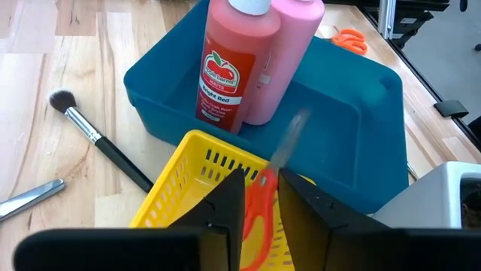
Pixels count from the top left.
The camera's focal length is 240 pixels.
Input: Toward the dark-handled brush at (62, 102): must the blue tray at (349, 153) shift left or right in the frame?
Output: Left
Input: Tell me: right or left, which direction moves the gripper toward the yellow tray at (206, 157)?
Output: Left
